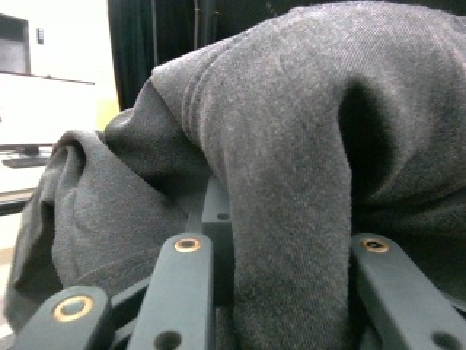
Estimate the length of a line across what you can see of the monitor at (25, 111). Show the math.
Real size ≈ 35.7 cm
Edges: (25, 75), (25, 146)
Apparent size = 146 - 75 = 71 px
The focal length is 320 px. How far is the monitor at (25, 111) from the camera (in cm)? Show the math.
Depth = focal length × real size / apparent size = 320 × 35.7 / 71 = 160.9 cm
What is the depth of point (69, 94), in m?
1.773
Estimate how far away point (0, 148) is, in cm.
152.0
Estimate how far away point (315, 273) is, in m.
0.067
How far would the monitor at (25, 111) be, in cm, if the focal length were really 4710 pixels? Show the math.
Depth = focal length × real size / apparent size = 4710 × 35.7 / 71 = 2368.3 cm
